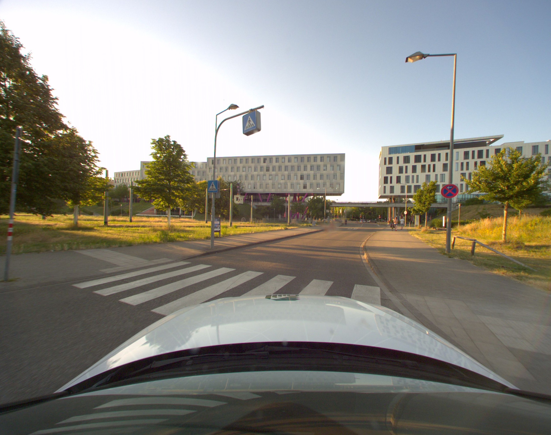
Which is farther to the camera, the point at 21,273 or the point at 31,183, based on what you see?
the point at 31,183

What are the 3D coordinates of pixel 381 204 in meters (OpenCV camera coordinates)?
(32.09, -3.76, 65.08)

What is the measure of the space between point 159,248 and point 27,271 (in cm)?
404

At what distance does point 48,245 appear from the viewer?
9.04m

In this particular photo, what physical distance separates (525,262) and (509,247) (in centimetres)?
484

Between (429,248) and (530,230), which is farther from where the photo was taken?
(530,230)

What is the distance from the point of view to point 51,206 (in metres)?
11.7

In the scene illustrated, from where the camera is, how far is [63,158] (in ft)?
37.3

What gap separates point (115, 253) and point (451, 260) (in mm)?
12125

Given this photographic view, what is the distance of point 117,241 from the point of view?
1001cm

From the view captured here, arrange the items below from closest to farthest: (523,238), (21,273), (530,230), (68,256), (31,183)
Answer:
(21,273), (68,256), (31,183), (523,238), (530,230)

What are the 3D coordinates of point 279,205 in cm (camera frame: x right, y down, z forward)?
(-10, -338, 6704)

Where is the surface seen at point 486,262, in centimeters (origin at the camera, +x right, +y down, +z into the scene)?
(643, 142, 641)

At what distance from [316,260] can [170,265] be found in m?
4.84

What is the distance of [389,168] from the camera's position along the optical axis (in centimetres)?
7469

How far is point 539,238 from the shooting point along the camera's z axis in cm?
1193

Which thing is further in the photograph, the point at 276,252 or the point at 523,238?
the point at 523,238

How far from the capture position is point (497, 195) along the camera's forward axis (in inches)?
450

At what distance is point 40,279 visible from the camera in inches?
194

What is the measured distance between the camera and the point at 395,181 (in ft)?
242

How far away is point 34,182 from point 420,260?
1787 cm

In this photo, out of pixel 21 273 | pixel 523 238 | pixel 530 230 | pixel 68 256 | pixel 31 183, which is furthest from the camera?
pixel 530 230

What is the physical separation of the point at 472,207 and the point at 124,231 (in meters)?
67.6
